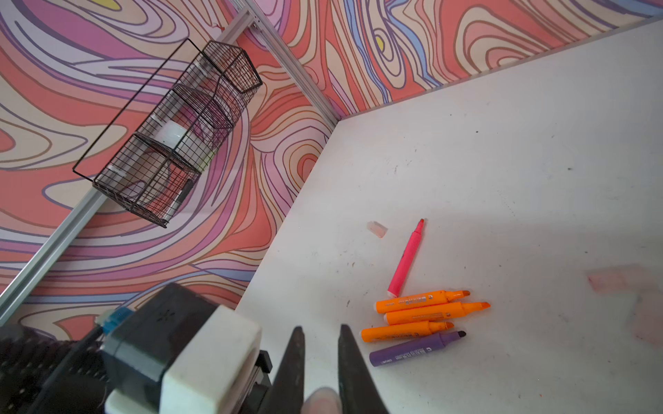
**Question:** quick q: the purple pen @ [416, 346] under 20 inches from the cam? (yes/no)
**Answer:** Yes.

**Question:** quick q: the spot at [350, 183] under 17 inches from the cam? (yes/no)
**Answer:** No.

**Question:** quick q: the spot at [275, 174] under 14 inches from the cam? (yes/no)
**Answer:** No.

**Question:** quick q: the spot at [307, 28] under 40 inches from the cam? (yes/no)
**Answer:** Yes.

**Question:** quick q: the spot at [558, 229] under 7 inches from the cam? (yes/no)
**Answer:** No.

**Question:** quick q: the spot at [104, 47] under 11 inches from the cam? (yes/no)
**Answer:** No.

